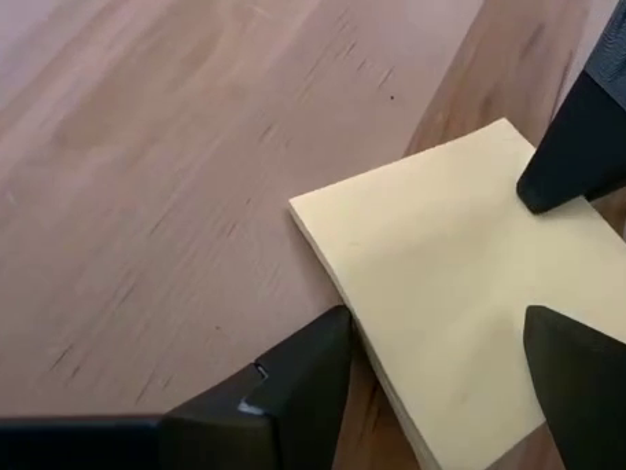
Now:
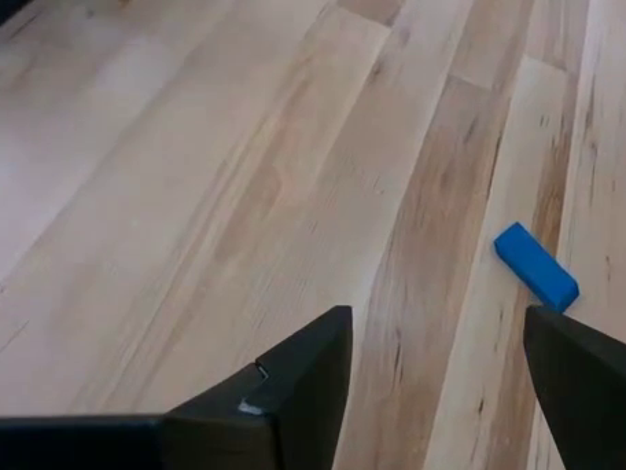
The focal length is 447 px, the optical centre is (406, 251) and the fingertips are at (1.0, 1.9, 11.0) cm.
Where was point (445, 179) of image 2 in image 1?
[488, 105]
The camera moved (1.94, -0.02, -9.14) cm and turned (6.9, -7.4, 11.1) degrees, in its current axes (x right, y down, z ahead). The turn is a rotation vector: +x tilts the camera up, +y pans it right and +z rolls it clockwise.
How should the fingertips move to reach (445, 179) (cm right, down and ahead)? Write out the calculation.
Same point in image 1: (488, 105)
Lens distortion: small
Without the rotation = (488, 105) rotated by (-6.9, 7.4, -11.1) degrees = (521, 141)
Parallax in x = 521 − 445 = 76 px
Pixels from centre = 521 − 406 = 115 px
Depth = (focal length × move right − pixels from centre × move ahead) / parallax = (447 × 1.94 − 115 × (-9.14)) / 76 = (867.18 − (-1051.1)) / 76 = 1918.28 / 76 = 25.2 cm
Right of the camera = (x − centre x) × depth / focal length = (445 − 406) × 25.2 / 447 = 2.2 cm
Down from the camera = (y − centre y) × depth / focal length = (179 − 251) × 25.2 / 447 = -4.1 cm
Offset = (right, down, depth) − fingertips = (2.2, -4.1, 25.2) − (1.0, 1.9, 11.0) = (1.2, -6.0, 14.2) cm
Is that point where the fingertips would close? no
